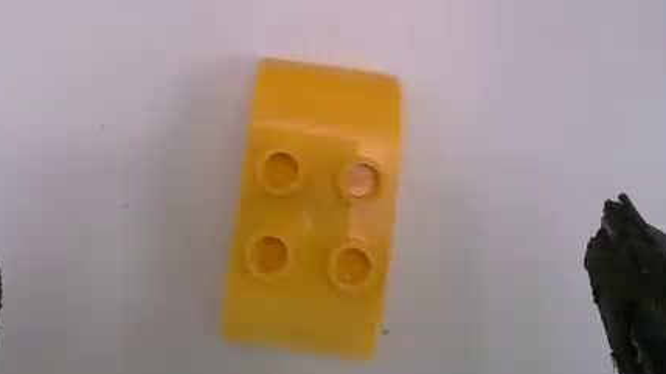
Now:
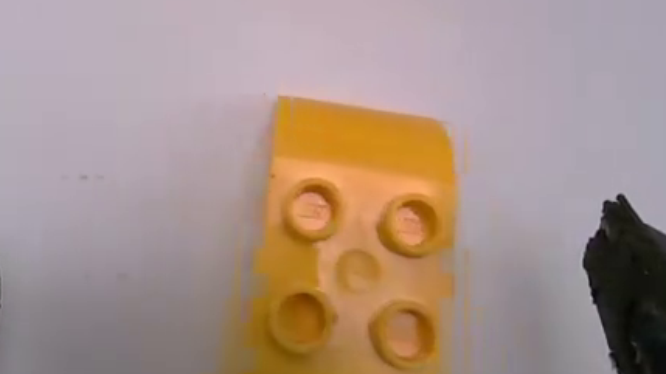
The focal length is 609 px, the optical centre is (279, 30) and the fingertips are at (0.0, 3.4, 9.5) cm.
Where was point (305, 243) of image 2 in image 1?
[271, 195]
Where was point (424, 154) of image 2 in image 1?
[375, 117]
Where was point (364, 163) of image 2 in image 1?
[323, 124]
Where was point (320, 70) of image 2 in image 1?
[300, 25]
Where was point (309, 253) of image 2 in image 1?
[275, 203]
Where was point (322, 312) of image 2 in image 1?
[284, 250]
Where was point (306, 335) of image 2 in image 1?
[272, 267]
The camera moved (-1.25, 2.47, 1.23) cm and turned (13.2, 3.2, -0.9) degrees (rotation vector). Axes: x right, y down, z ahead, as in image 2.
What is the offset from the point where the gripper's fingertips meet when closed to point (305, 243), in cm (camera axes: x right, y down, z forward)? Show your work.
Same point in image 1: (271, 195)
Lens distortion: small
Without the rotation = (271, 195) rotated by (-13.2, -3.2, 0.9) degrees = (230, 359)
Parallax in y = 359 − 243 = 116 px
Pixels from centre = 359 − 30 = 329 px
Depth = (focal length × move down − pixels from centre × move ahead) ÷ parallax = (609 × 2.47 − 329 × 1.23) ÷ 116 = (1504.23 − 404.67) ÷ 116 = 1099.56 ÷ 116 = 9.5 cm
Right of the camera = (x − centre x) × depth ÷ focal length = (305 − 279) × 9.5 ÷ 609 = 0.4 cm
Down from the camera = (y − centre y) × depth ÷ focal length = (243 − 30) × 9.5 ÷ 609 = 3.3 cm
Offset = (right, down, depth) − fingertips = (0.4, 3.3, 9.5) − (0.0, 3.4, 9.5) = (0.4, -0.1, 0.0) cm
Is that point where the fingertips would close? yes
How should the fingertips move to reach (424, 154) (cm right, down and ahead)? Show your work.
Same point in image 1: (375, 117)
Lens distortion: small
Without the rotation = (375, 117) rotated by (-13.2, -3.2, 0.9) degrees = (343, 268)
Parallax in y = 268 − 154 = 114 px
Pixels from centre = 268 − 30 = 238 px
Depth = (focal length × move down − pixels from centre × move ahead) ÷ parallax = (609 × 2.47 − 238 × 1.23) ÷ 114 = (1504.23 − 292.74) ÷ 114 = 1211.49 ÷ 114 = 10.6 cm
Right of the camera = (x − centre x) × depth ÷ focal length = (424 − 279) × 10.6 ÷ 609 = 2.5 cm
Down from the camera = (y − centre y) × depth ÷ focal length = (154 − 30) × 10.6 ÷ 609 = 2.2 cm
Offset = (right, down, depth) − fingertips = (2.5, 2.2, 10.6) − (0.0, 3.4, 9.5) = (2.5, -1.2, 1.1) cm
Is that point where the fingertips would close? no
